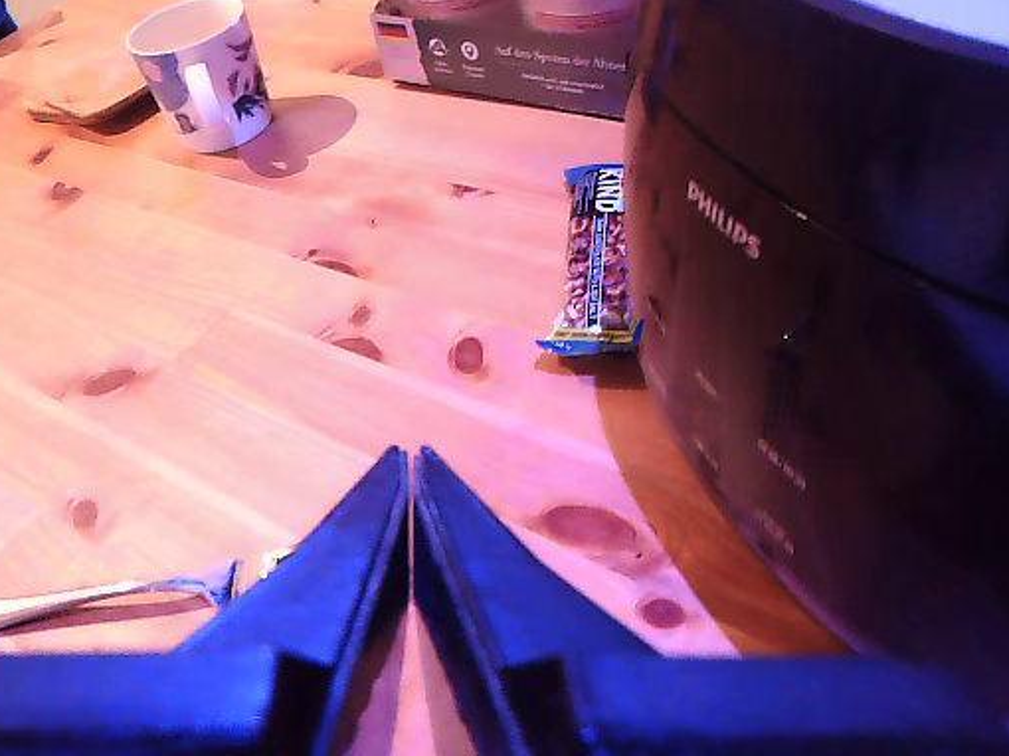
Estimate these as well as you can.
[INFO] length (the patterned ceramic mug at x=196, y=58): 11 cm
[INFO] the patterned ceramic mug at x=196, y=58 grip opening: 8 cm
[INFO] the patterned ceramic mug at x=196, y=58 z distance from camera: 59 cm
